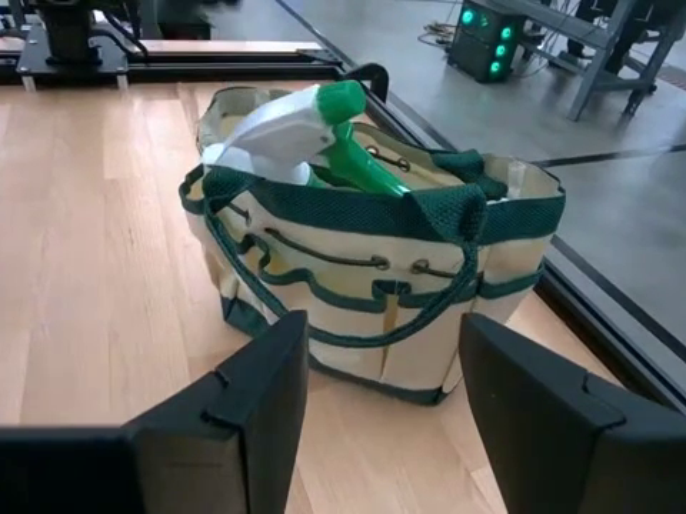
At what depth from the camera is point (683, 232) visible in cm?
212.0

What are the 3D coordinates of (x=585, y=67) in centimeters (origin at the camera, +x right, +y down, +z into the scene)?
(167.5, -131.0, 316.3)

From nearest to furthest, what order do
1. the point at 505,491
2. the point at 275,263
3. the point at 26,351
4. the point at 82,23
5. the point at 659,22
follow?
1. the point at 505,491
2. the point at 275,263
3. the point at 26,351
4. the point at 82,23
5. the point at 659,22

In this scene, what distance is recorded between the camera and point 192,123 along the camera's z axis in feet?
1.87

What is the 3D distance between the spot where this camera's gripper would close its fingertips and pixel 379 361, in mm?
158

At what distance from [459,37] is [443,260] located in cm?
363.1

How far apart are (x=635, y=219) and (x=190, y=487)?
2541 millimetres

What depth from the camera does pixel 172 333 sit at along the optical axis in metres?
0.32

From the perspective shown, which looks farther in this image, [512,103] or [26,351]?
[512,103]

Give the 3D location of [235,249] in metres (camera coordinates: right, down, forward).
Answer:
(-0.062, -0.005, 0.267)

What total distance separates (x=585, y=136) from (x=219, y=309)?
3.06 meters

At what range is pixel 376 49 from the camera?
3611mm

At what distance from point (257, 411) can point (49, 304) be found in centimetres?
33.0

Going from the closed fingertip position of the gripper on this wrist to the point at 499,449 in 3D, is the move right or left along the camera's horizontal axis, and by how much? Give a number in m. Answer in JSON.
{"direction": "right", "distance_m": 0.017}

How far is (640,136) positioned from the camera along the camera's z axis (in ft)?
9.65

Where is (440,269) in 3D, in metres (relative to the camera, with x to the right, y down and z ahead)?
(0.050, 0.006, 0.238)

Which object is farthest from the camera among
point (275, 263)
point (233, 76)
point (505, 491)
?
point (233, 76)

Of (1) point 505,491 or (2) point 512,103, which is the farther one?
(2) point 512,103

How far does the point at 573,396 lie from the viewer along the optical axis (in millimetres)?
66

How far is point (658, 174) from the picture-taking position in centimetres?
254.4

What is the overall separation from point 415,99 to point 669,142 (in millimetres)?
1652

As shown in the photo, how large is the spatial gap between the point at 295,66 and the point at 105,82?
0.885 ft

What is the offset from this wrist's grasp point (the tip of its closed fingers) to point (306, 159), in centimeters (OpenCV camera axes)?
(-3.1, -6.9, 13.2)

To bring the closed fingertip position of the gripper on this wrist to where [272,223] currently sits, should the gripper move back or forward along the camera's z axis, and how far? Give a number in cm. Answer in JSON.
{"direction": "forward", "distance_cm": 14.0}

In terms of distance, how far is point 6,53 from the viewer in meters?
0.62

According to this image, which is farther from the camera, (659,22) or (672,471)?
(659,22)

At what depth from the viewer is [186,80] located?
66.8 cm
